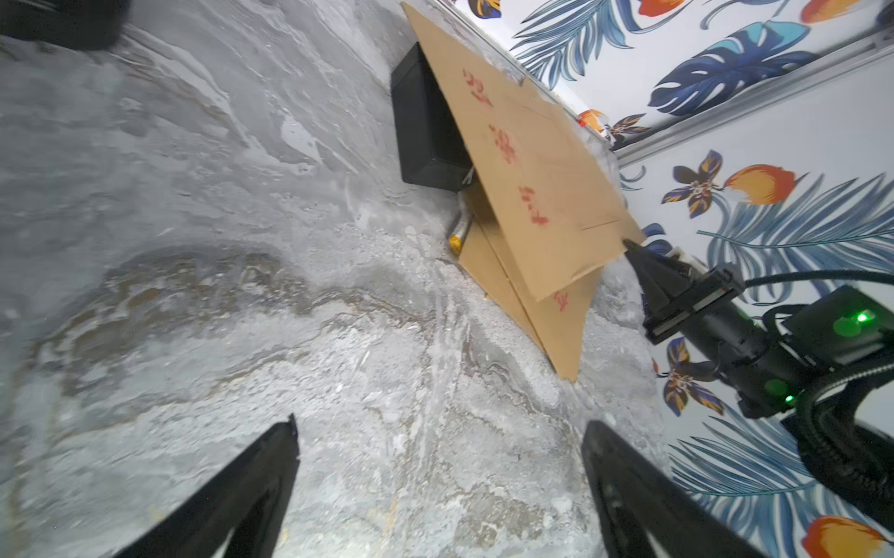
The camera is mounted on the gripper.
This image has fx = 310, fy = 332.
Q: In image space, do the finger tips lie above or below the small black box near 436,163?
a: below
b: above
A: a
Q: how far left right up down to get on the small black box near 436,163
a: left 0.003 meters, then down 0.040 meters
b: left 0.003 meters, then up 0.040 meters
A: b
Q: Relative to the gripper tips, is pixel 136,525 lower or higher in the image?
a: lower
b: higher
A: a
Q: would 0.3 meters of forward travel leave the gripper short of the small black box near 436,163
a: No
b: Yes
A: a
